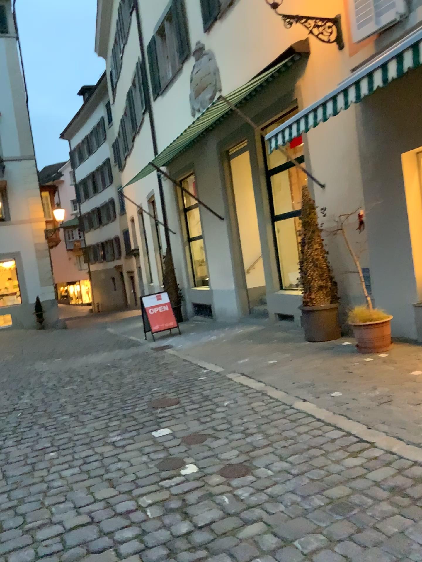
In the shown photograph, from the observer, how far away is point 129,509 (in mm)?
2611

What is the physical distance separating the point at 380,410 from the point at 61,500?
2.34 m

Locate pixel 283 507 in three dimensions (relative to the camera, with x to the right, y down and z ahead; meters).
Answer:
(0.39, 1.22, 2.44)

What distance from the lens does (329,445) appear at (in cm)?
314

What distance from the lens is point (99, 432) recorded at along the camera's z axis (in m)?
3.95

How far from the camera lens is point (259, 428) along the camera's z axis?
3.67 meters

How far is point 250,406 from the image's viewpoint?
13.9 ft

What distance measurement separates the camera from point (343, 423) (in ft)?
11.4

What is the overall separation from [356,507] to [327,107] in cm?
337

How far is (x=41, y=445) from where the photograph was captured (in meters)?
3.76

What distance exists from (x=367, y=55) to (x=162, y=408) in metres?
3.60

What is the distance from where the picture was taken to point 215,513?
2.47 metres

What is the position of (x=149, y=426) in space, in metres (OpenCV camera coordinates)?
(-0.52, 1.29, 3.99)

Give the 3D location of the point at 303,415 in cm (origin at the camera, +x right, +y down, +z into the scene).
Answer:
(76, 115, 381)

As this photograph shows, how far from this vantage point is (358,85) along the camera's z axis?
3848mm

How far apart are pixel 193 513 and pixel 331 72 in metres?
3.87
